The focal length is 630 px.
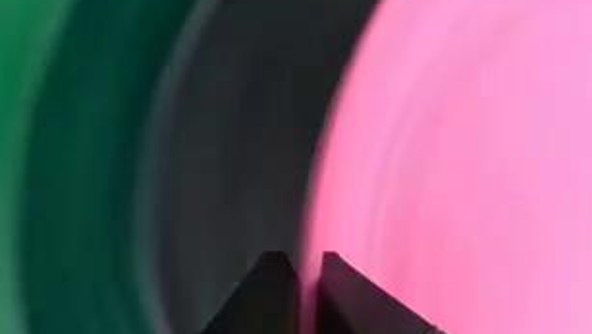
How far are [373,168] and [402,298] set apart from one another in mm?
27

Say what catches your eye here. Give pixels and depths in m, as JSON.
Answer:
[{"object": "black plate", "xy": [215, 186], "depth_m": 0.158}]

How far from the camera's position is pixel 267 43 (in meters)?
0.157

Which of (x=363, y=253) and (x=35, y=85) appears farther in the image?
(x=35, y=85)

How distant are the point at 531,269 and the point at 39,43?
0.407ft

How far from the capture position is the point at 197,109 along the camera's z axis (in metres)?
0.155

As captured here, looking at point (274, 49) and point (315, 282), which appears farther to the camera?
point (274, 49)

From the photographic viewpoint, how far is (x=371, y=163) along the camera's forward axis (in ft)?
0.406

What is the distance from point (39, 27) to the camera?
0.474ft

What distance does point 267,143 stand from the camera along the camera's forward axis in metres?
0.159

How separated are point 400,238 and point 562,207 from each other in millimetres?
41

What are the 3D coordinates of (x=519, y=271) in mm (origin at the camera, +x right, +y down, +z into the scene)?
(48, 23, 142)

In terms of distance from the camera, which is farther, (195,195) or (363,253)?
(195,195)

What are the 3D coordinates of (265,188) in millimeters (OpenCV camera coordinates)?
(-8, 5, 161)

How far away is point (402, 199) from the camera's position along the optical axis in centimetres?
12.8

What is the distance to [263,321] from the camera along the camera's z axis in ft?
0.256

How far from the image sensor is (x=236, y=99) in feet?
0.514
